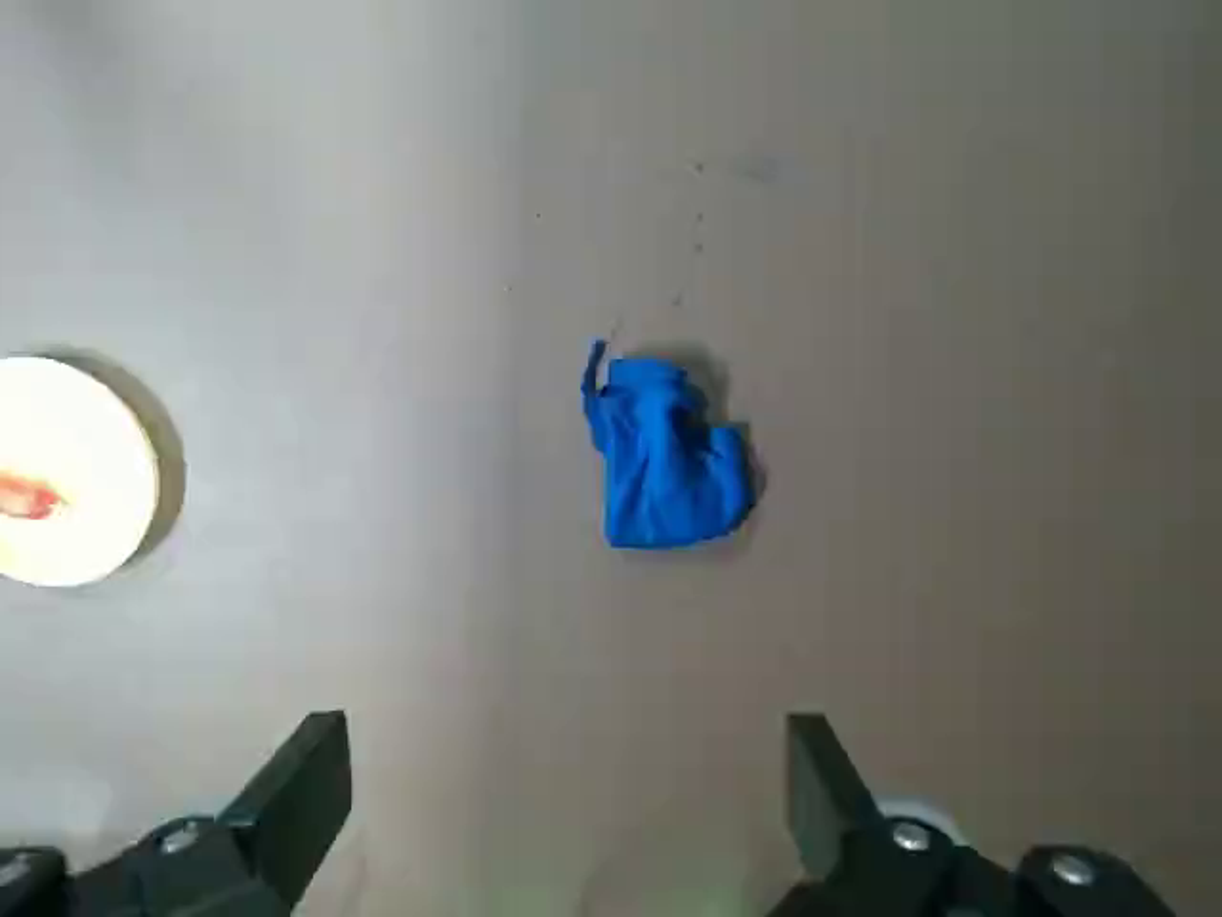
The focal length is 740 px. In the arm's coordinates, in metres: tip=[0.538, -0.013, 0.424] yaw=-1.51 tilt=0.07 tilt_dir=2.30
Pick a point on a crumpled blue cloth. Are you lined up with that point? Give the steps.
Crumpled blue cloth: at (665, 455)
Where the gripper would land: (631, 450)
Offset right in the image: about 0.025 m
Offset up in the image: about -0.002 m
Image right, in the arm's axes = (cos(yaw), sin(yaw)) = (cos(-1.51), sin(-1.51)) = (0.061, -0.998)
Image up, in the arm's axes = (-sin(yaw), cos(yaw)) = (0.998, 0.061)
Move = offset right * image right + offset up * image up = 0.025 * (0.061, -0.998) + (-0.002) * (0.998, 0.061) = (0.000, -0.025) m
Goal = tip + move = (0.538, -0.013) + (0.000, -0.025) = (0.538, -0.038) m
Length of the move = sqrt(0.000^2 + (-0.025)^2) = 0.025 m
Lined up (within 0.02 m)? 0.025 >= 0.02, so no
